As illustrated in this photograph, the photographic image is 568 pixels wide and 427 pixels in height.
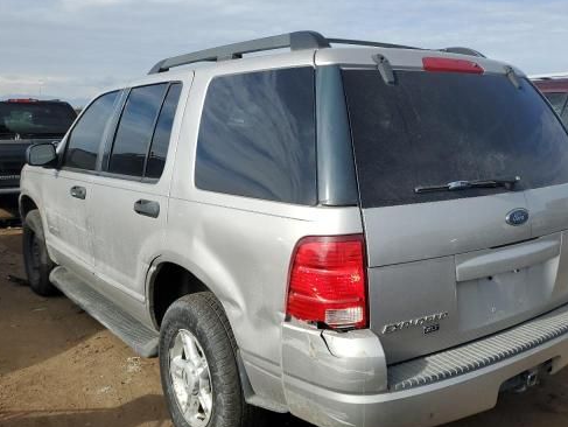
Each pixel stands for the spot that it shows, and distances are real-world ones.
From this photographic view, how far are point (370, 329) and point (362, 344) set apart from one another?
9cm

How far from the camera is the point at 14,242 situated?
350 inches

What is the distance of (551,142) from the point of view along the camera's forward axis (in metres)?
3.25

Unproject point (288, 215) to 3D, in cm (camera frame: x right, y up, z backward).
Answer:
(2, -1, -252)

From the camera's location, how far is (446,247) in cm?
256

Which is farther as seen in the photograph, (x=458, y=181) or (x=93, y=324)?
(x=93, y=324)

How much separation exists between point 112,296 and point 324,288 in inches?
88.6

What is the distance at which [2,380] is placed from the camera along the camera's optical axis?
4276 millimetres

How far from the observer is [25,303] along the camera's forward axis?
19.6ft

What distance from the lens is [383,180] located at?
2522 millimetres

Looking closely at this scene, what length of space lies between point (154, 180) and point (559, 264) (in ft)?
7.04

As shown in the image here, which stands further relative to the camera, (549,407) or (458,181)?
(549,407)

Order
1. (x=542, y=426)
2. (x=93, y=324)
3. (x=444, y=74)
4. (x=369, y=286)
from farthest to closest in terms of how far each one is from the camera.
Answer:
(x=93, y=324)
(x=542, y=426)
(x=444, y=74)
(x=369, y=286)

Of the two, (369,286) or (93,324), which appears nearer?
(369,286)

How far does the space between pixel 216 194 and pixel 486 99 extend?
1381mm

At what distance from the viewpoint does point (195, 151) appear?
3215mm

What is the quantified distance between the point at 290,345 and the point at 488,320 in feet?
2.97

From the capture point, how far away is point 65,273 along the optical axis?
5264mm

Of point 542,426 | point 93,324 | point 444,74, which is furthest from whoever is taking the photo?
point 93,324

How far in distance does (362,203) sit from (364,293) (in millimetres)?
345

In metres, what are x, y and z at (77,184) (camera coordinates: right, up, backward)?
(-1.45, 0.20, -4.54)

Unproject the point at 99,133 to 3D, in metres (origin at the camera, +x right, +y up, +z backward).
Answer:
(-1.27, 0.55, -4.46)

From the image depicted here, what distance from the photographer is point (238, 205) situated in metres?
2.80
